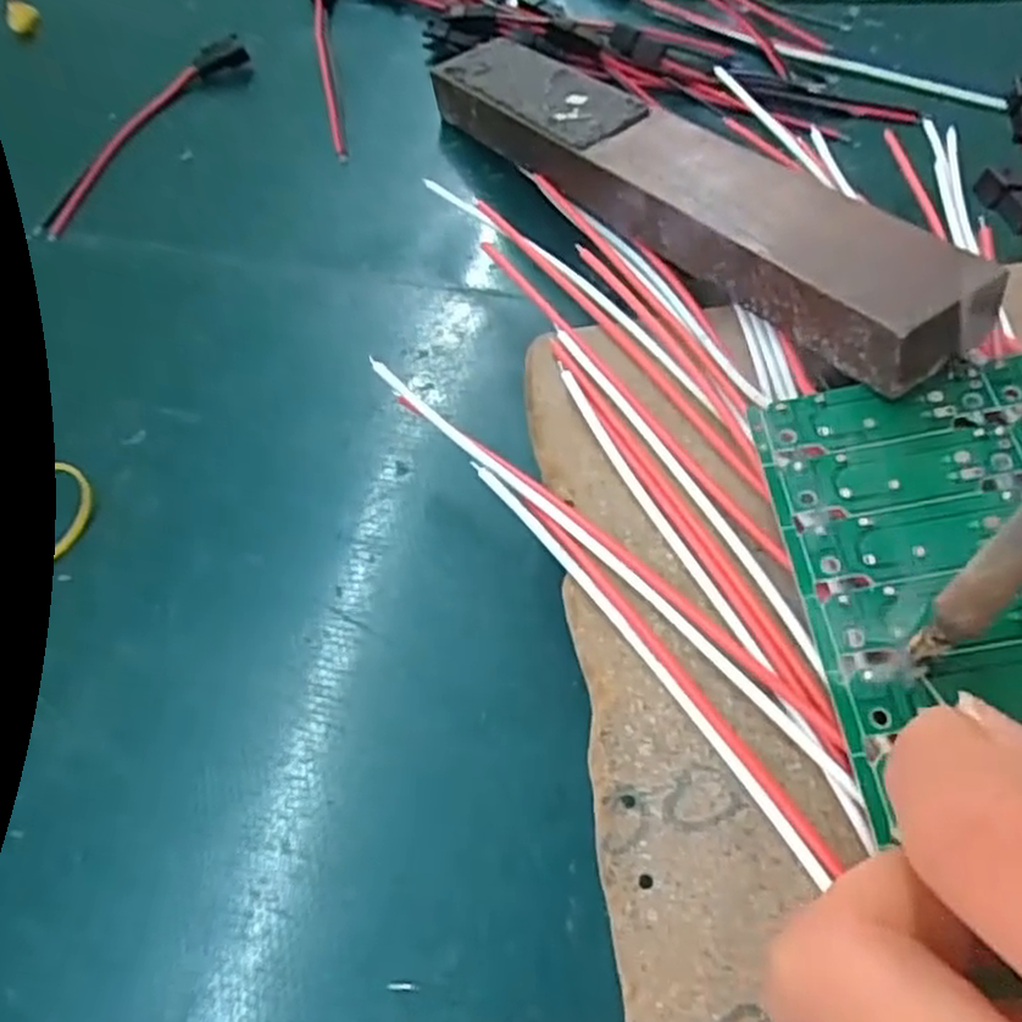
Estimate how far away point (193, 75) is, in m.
0.288
